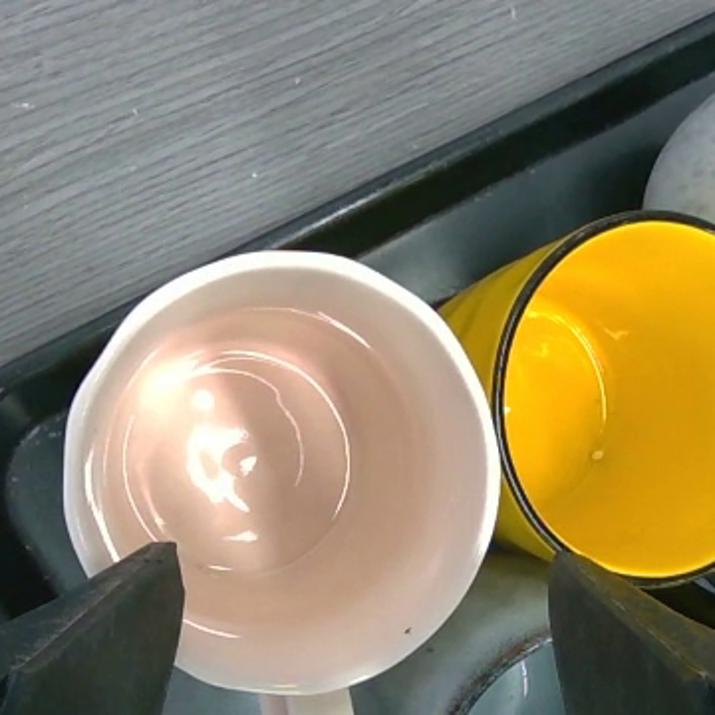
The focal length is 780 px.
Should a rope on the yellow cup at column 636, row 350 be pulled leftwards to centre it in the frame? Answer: yes
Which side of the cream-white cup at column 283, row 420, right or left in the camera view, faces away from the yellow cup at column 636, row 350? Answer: left
